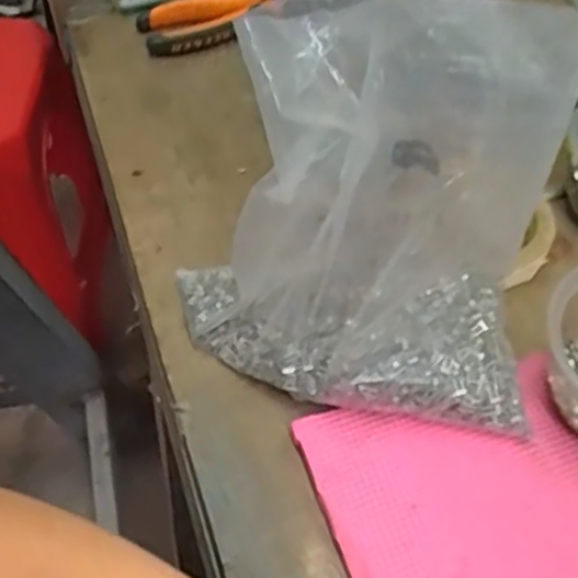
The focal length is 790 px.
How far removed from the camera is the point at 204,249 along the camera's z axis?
20.45 inches

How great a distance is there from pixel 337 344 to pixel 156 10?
1.185 feet

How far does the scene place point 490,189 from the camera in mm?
416

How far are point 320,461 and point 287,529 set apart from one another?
0.039 m

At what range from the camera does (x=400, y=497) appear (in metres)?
0.417

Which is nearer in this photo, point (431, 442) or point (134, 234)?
point (431, 442)

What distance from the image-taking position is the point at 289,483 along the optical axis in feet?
1.406

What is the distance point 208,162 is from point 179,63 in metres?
0.113

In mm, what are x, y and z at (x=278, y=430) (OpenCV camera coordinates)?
(-6, 80, 449)

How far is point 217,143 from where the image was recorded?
1.913 ft

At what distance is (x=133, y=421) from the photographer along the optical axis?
1.211m

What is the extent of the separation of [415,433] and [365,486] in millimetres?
42

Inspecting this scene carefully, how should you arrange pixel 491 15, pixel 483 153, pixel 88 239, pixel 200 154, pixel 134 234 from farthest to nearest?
pixel 88 239, pixel 200 154, pixel 134 234, pixel 483 153, pixel 491 15

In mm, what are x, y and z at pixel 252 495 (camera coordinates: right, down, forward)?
(-19, 110, 422)

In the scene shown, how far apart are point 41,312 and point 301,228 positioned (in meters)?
0.521

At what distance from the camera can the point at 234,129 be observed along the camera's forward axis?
1.938 feet

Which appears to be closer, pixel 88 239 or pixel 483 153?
pixel 483 153

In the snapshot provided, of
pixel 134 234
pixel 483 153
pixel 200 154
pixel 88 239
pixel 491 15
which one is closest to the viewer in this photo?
pixel 491 15

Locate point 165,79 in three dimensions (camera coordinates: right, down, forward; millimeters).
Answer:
(-99, -167, 623)

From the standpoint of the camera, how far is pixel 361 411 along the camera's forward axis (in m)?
0.441

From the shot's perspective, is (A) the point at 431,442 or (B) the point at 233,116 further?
(B) the point at 233,116

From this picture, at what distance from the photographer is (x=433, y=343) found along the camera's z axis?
17.05 inches

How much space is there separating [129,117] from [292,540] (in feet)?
1.115
